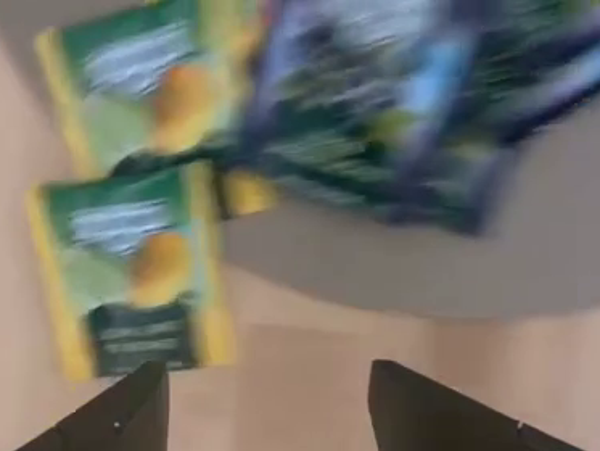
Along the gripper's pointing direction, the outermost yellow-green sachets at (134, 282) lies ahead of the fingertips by 3.3 in.
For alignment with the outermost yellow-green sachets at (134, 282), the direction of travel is left.
